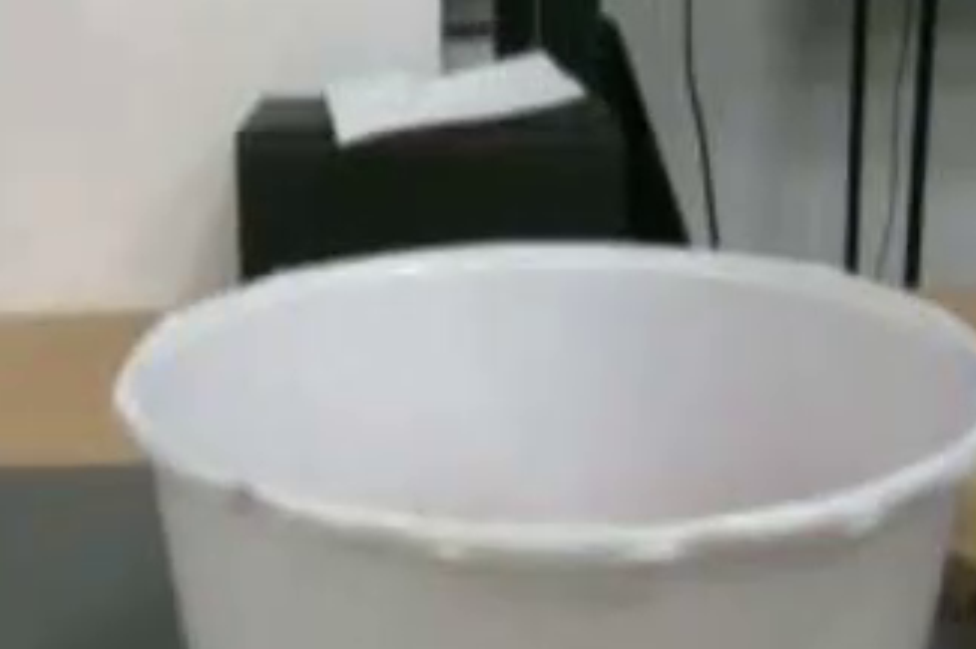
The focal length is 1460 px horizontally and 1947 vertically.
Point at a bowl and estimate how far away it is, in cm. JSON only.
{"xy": [564, 599], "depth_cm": 28.9}
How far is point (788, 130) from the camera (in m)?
2.974
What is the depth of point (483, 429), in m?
0.484
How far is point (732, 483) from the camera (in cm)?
45.5
